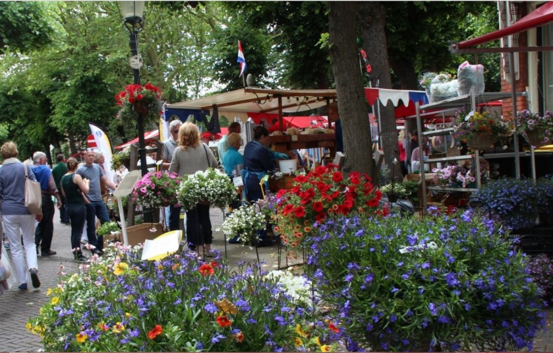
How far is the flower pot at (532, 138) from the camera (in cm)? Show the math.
Edge pixels: (523, 137), (544, 137)
Actual span: about 25.1 cm
Span in the image = 544 - 523 = 21 px
Focal length: about 610 px
Distance from the camera = focal length * actual span / span in the image = 610 * 25.1 / 21 = 729.1 cm
